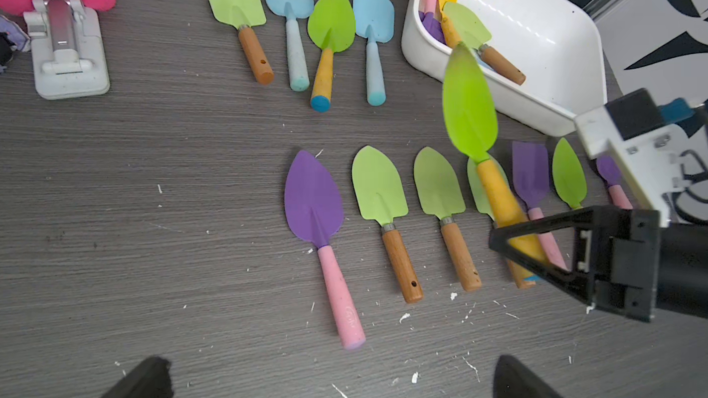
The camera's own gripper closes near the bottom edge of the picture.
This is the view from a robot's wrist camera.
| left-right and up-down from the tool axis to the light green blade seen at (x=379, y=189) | 7.3 cm to the right, then 10.9 cm down |
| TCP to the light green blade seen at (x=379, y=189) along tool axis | 32.8 cm |
